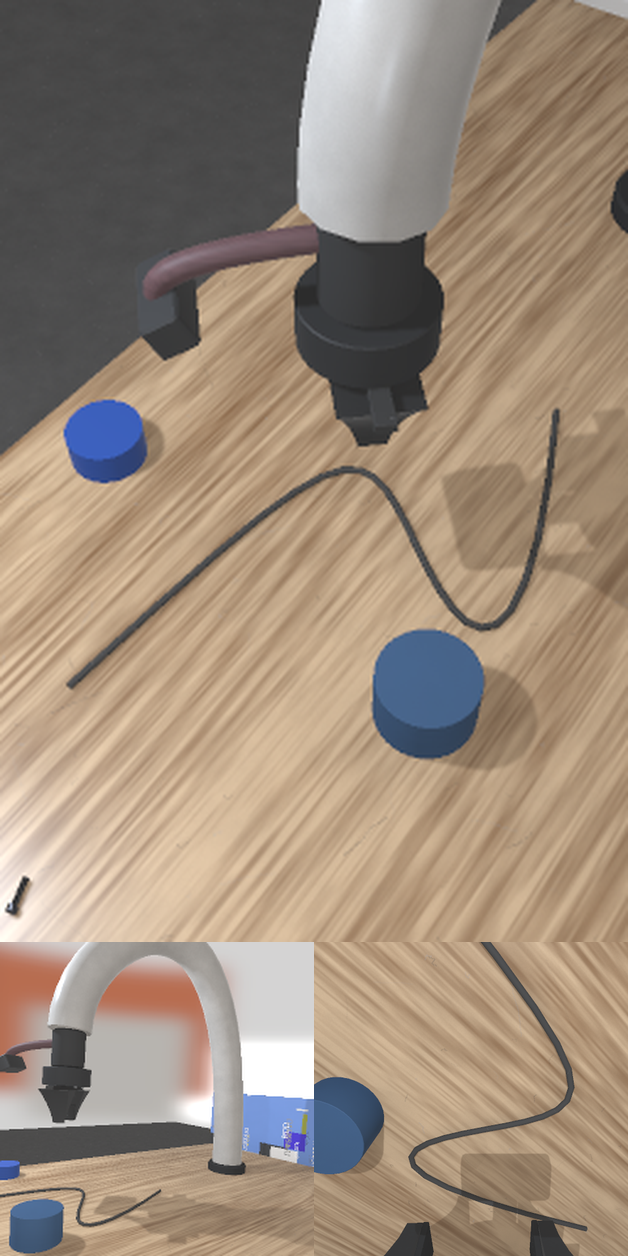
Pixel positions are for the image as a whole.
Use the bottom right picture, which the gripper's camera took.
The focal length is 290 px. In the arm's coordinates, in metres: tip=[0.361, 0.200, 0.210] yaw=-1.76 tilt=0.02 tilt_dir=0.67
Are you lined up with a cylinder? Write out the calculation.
Cylinder: at (334, 1125)
Spot straight below the gripper: (490, 1090)
Error right in the picture: about -0.103 m
Error up in the picture: about -0.008 m
Picture right, in the arm's axes = (cos(yaw), sin(yaw)) = (cos(-1.76), sin(-1.76)) = (-0.188, -0.982)
Picture up, in the arm's axes = (-sin(yaw), cos(yaw)) = (0.982, -0.188)
Move = error right * picture right + error up * picture up = -0.103 * (-0.188, -0.982) + (-0.008) * (0.982, -0.188) = (0.012, 0.103) m
New position = tip + move = (0.361, 0.200) + (0.012, 0.103) = (0.373, 0.303) m
Distance to move = sqrt(0.012^2 + 0.103^2) = 0.104 m
Lined up (within 0.02 m)? 0.104 >= 0.02, so no
